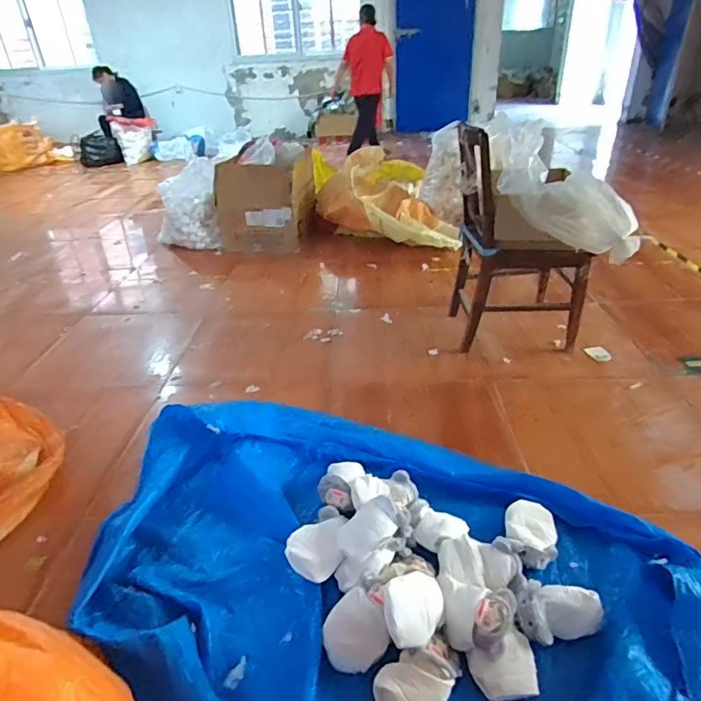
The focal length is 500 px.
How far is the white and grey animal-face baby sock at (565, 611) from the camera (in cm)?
98.2
